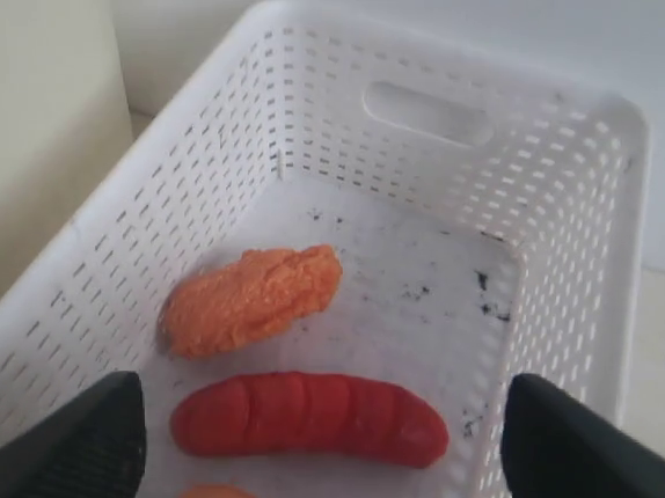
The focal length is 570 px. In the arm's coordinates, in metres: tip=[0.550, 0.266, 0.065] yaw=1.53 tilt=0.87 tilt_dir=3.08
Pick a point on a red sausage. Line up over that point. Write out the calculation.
Red sausage: at (307, 418)
Where the gripper would land: (313, 481)
Offset right in the image ≈ -0.004 m
Offset up in the image ≈ 0.016 m
Image right, in the arm's axes = (cos(yaw), sin(yaw)) = (cos(1.53), sin(1.53)) = (0.041, 0.999)
Image up, in the arm's axes = (-sin(yaw), cos(yaw)) = (-0.999, 0.041)
Move = offset right × image right + offset up × image up = -0.004 × (0.041, 0.999) + 0.016 × (-0.999, 0.041) = (-0.016, -0.003) m
Target = tip + move = (0.550, 0.266) + (-0.016, -0.003) = (0.534, 0.263) m
Length of the move = √((-0.016)² + (-0.003)²) = 0.016 m
Lined up already (within 0.02 m)? 0.016 < 0.02, so yes
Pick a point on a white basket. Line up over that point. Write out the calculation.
White basket: at (556, 232)
Where the gripper would land: (313, 481)
Offset right in the image ≈ 0.094 m
Offset up in the image ≈ 0.091 m
Image right, in the arm's axes = (cos(yaw), sin(yaw)) = (cos(1.53), sin(1.53)) = (0.041, 0.999)
Image up, in the arm's axes = (-sin(yaw), cos(yaw)) = (-0.999, 0.041)
Move = offset right × image right + offset up × image up = 0.094 × (0.041, 0.999) + 0.091 × (-0.999, 0.041) = (-0.087, 0.098) m
Target = tip + move = (0.550, 0.266) + (-0.087, 0.098) = (0.463, 0.364) m
Length of the move = √((-0.087)² + 0.098²) = 0.131 m
Lined up already (within 0.02 m)? 0.131 ≥ 0.02, so no
